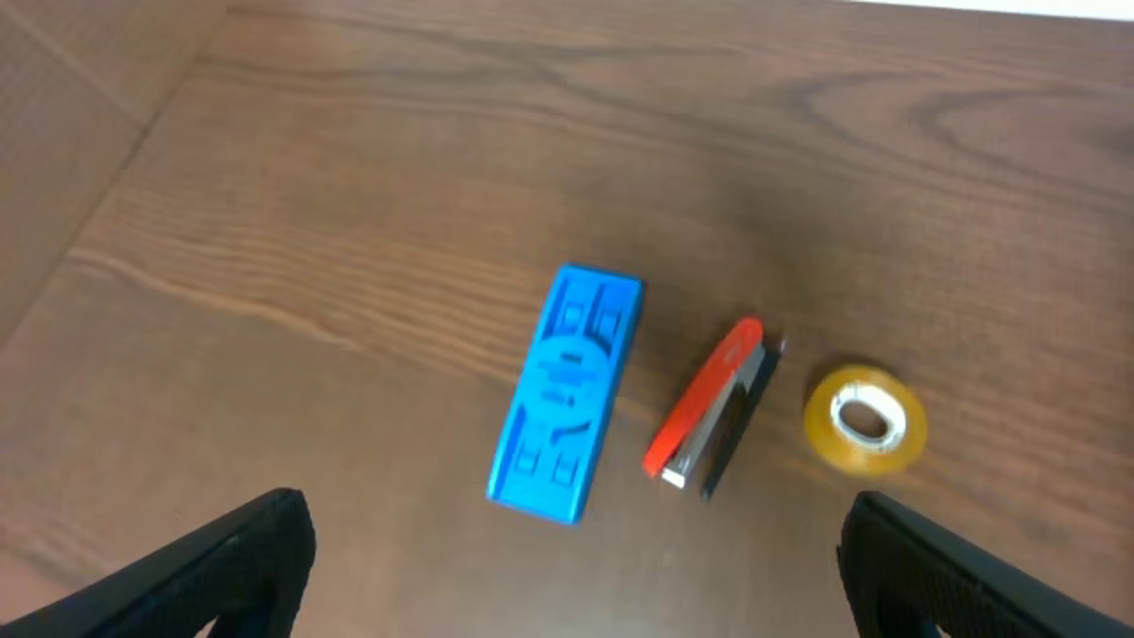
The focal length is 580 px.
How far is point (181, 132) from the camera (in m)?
0.491
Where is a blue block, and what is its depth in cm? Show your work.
Pixel: (557, 422)
Endpoints: (530, 513), (600, 271)
Size in pixels = sqrt((600 - 530)**2 + (513 - 271)**2) = 252 px
Actual size ~ 14.5 cm
Depth = focal length * actual size / size in pixels = 580 * 14.5 / 252 = 33.4 cm
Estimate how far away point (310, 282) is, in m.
0.407
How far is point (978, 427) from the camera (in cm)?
30.1
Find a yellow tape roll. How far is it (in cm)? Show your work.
Pixel: (863, 454)
Endpoints: (837, 466), (895, 379)
Size in pixels = sqrt((895 - 837)**2 + (466 - 379)**2) = 105 px
Actual size ~ 5.5 cm
Depth = focal length * actual size / size in pixels = 580 * 5.5 / 105 = 30.4 cm
